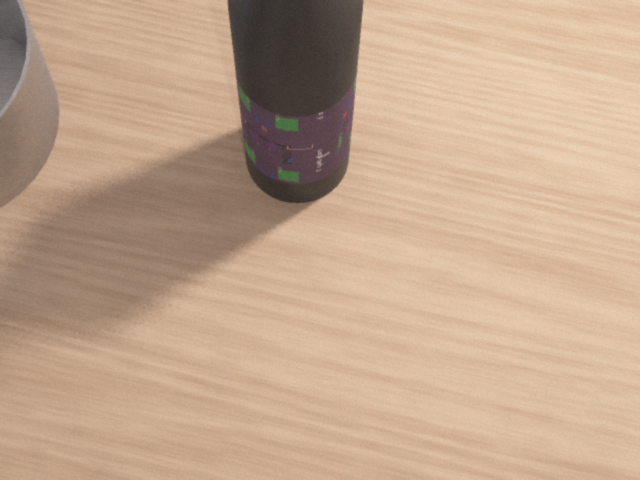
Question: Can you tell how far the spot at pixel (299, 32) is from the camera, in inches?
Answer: 25.9 inches

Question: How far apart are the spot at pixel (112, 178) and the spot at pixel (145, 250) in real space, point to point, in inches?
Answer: 2.8 inches

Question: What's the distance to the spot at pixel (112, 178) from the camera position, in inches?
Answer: 35.2 inches

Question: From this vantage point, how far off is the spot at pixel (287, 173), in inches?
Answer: 32.8 inches

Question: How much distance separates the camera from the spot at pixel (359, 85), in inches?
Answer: 36.6 inches

